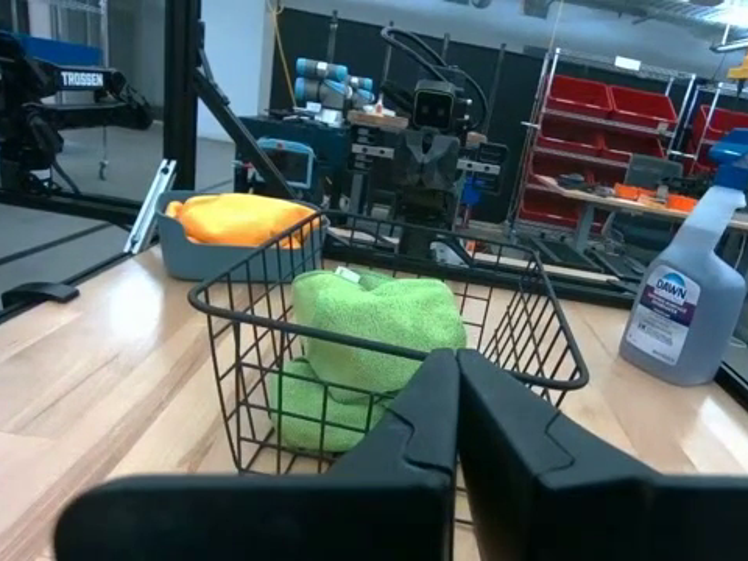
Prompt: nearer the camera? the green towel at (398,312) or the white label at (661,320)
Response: the green towel

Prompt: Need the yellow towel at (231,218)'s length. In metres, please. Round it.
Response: 0.15 metres

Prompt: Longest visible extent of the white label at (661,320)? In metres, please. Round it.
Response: 0.09 metres

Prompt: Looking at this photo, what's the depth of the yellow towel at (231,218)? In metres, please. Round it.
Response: 0.59 metres

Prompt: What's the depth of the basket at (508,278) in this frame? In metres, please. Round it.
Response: 0.74 metres

